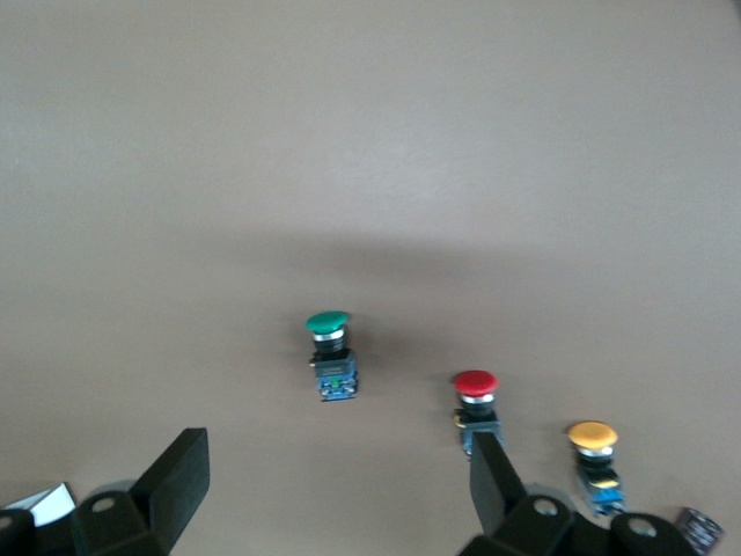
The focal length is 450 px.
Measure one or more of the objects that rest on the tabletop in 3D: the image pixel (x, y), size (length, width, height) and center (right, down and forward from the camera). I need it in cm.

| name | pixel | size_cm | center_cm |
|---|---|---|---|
| green push button | [324, 322] | [3.5, 1.4, 2.8] | [-4.0, 4.2, 41.5] |
| yellow push button | [588, 436] | [3.6, 1.4, 3.0] | [20.6, 14.7, 41.4] |
| red push button | [477, 382] | [3.6, 1.4, 2.7] | [9.7, 9.7, 41.5] |

